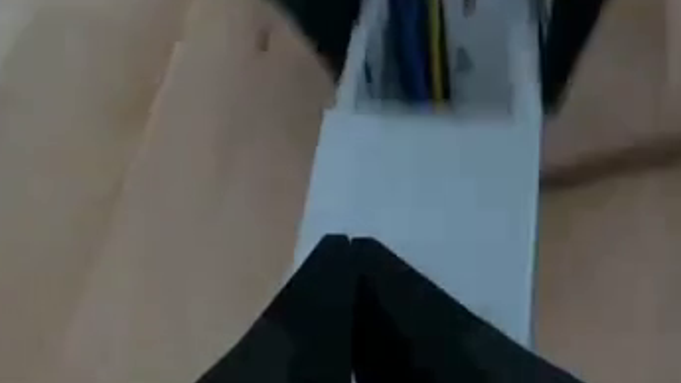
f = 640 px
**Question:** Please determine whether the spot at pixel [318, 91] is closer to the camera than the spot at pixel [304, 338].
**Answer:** No

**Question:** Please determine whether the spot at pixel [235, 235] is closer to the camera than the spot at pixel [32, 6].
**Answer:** Yes

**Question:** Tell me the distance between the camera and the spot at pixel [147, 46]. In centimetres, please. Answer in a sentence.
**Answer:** It's 26 cm away.

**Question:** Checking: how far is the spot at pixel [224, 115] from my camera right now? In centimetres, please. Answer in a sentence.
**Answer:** The depth is 23 cm.

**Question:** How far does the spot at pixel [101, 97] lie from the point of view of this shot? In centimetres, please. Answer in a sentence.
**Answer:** I'd say 25 cm.

